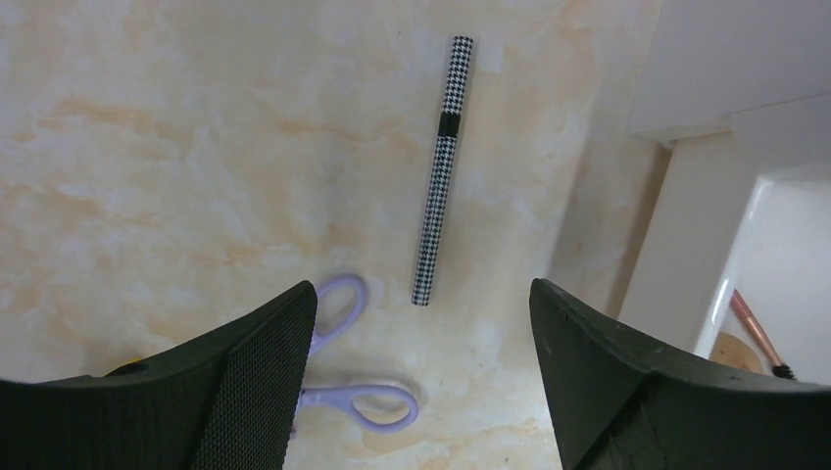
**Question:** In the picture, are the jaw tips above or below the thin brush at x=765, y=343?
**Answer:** above

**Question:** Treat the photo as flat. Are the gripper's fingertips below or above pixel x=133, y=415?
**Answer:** above

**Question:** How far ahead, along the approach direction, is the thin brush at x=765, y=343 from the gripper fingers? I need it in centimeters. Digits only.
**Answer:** 1.0

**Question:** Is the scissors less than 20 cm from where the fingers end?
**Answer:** yes

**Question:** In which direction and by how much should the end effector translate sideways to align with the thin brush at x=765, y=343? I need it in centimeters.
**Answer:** right 16.7

